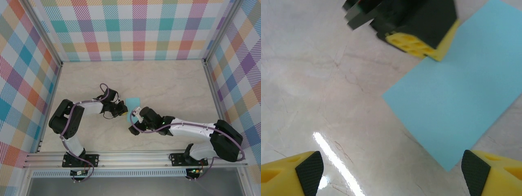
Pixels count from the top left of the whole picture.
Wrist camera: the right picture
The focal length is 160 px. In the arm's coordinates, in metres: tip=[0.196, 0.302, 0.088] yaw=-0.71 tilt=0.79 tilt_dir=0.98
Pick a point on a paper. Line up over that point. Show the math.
Paper: pixel (460, 98)
Where the gripper would land: (401, 156)
Offset right in the image ≈ 0.066 m
Offset up in the image ≈ 0.058 m
Image right, in the arm's axes = (cos(yaw), sin(yaw)) = (cos(-0.71), sin(-0.71)) = (0.758, -0.652)
Image up, in the arm's axes = (-sin(yaw), cos(yaw)) = (0.652, 0.758)
Move = offset right × image right + offset up × image up = 0.066 × (0.758, -0.652) + 0.058 × (0.652, 0.758) = (0.088, 0.001) m
Target = tip + move = (0.196, 0.302) + (0.088, 0.001) = (0.284, 0.303) m
Distance to move = √(0.088² + 0.001²) = 0.088 m
Already lined up (within 0.02 m)? 0.088 ≥ 0.02, so no
